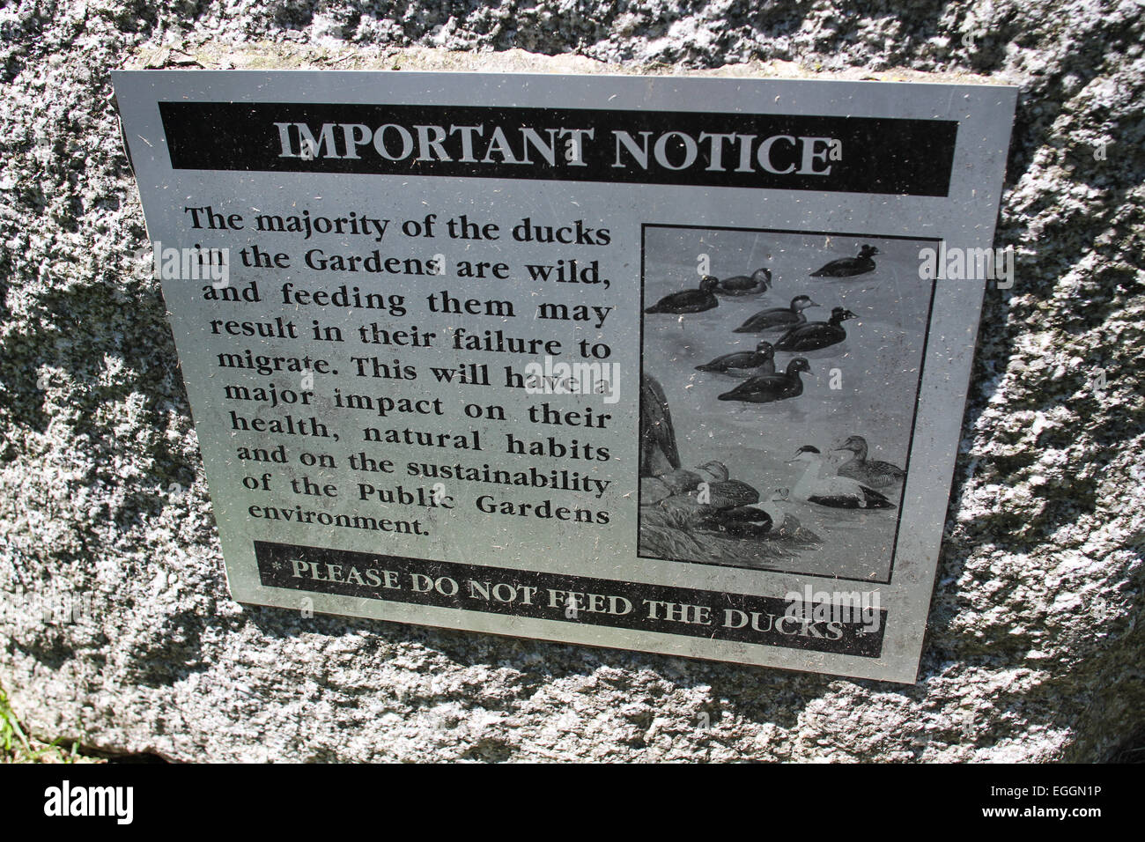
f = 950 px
* **the informational plaque camera range (cm):** 46.9
* **shallower of the point at column 1018, row 98 and the point at column 632, row 520:** point at column 1018, row 98
* **the point at column 1018, row 98 to the informational plaque at column 582, row 346 straight line (cm):** 22.1
* **the point at column 430, row 53 observed depth (cm):** 44.5
* **the point at column 897, row 204 z-depth (cm):** 42.0
